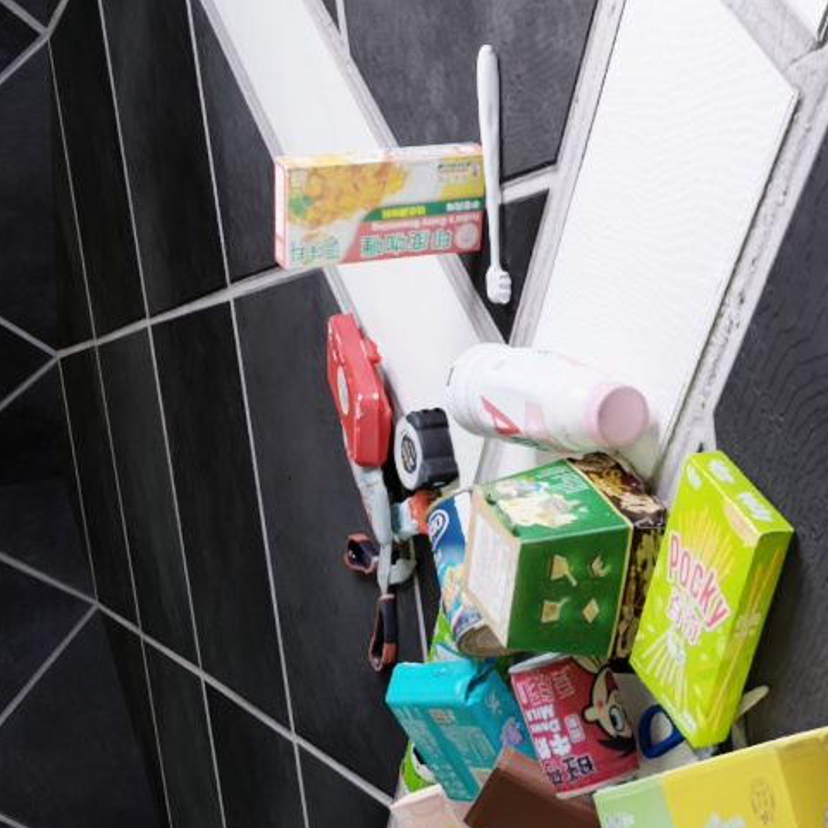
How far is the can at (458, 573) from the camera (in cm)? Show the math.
Edge pixels: (445, 496), (482, 658)
Physical span across the view: about 12.3 cm
Span in the image = sqrt((482 - 445)^2 + (658 - 496)^2) = 166 px
Focal length: about 1580 px
Distance = focal length * physical span / span in the image = 1580 * 12.3 / 166 = 117.1 cm
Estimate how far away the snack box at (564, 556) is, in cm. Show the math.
Edge pixels: (464, 552), (657, 552)
Physical span across the view: about 12.4 cm
Span in the image = 657 - 464 = 193 px
Distance = focal length * physical span / span in the image = 1580 * 12.4 / 193 = 101.5 cm
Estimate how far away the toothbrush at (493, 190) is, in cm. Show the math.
Edge pixels: (486, 44), (499, 305)
Physical span across the view: about 18.7 cm
Span in the image = sqrt((499 - 486)^2 + (305 - 44)^2) = 261 px
Distance = focal length * physical span / span in the image = 1580 * 18.7 / 261 = 113.2 cm
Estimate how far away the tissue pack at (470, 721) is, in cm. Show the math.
Edge pixels: (403, 662), (475, 800)
Physical span across the view: about 12.0 cm
Span in the image = sqrt((475 - 403)^2 + (800 - 662)^2) = 156 px
Distance = focal length * physical span / span in the image = 1580 * 12.0 / 156 = 121.5 cm
